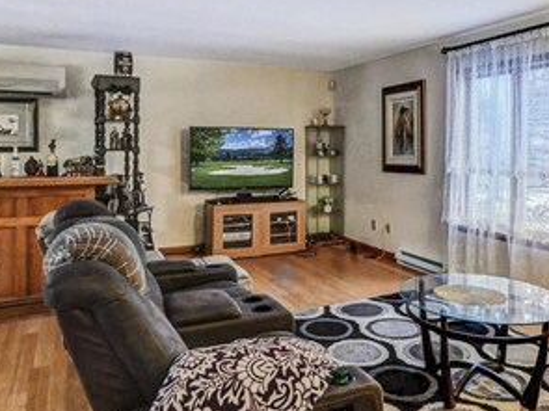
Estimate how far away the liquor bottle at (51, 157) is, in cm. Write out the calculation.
Edge pixels: (50, 139), (52, 176)
True size ~ 31.6 cm
Size in pixels = sqrt((52 - 50)**2 + (176 - 139)**2) = 37 px
Focal length ~ 480 px
Depth = focal length * true size / size in pixels = 480 * 31.6 / 37 = 409.9 cm
